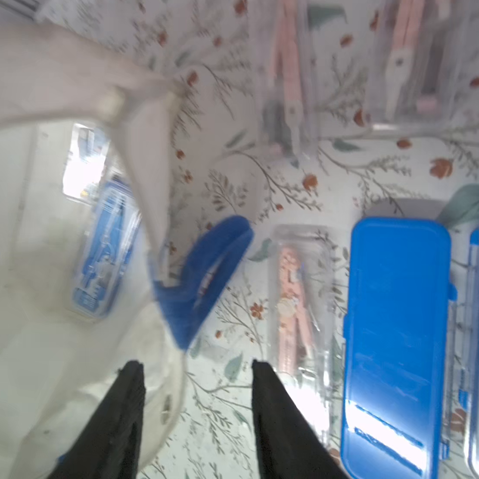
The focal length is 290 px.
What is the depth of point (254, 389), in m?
0.093
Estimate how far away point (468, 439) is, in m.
0.161
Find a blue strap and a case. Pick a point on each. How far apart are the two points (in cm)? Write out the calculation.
Blue strap: pixel (233, 235), depth ≈ 25.0 cm
Case: pixel (300, 316), depth ≈ 22.9 cm
Offset across the image ≈ 7.7 cm
Depth offset = 25.0 - 22.9 = 2.1 cm
Straight-line distance = sqrt(offset across the image^2 + depth offset^2) = sqrt(7.7^2 + 2.1^2) = 8.0 cm
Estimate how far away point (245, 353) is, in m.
0.259
